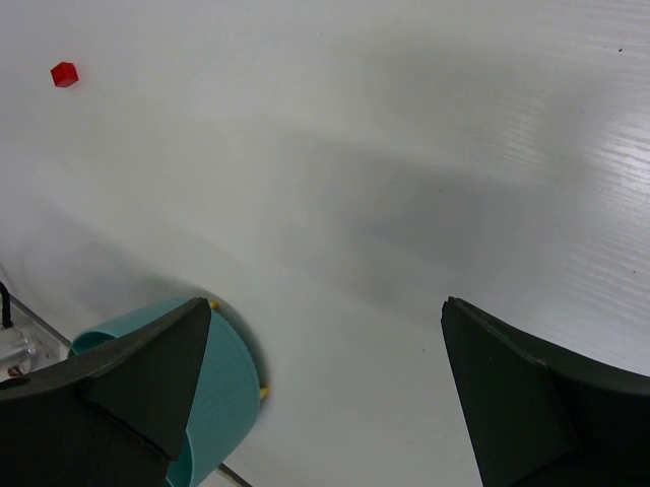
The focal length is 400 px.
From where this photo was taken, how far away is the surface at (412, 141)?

241 mm

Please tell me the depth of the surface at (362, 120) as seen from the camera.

253 mm

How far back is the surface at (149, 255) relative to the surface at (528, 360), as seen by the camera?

303 mm

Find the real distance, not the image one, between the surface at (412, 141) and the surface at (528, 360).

178 mm

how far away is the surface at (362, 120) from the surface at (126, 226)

273 mm

